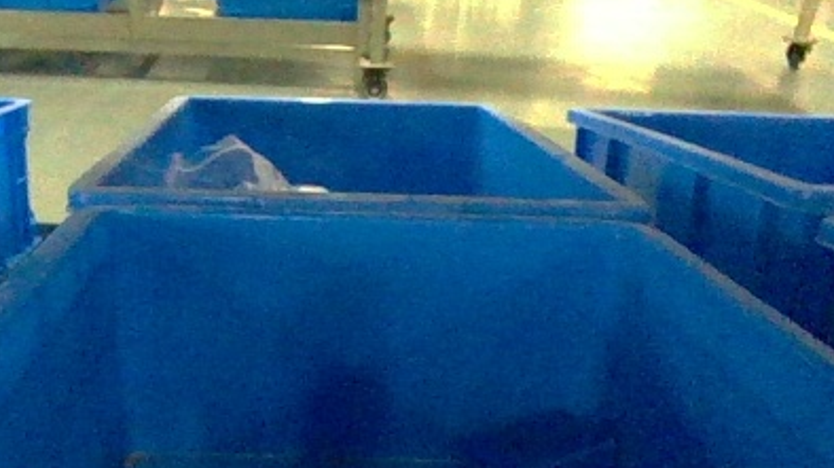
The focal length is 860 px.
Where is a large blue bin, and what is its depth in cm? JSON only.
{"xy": [464, 162], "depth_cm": 93.0}
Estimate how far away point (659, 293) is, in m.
0.428
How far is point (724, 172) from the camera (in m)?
0.589
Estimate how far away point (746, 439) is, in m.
0.346
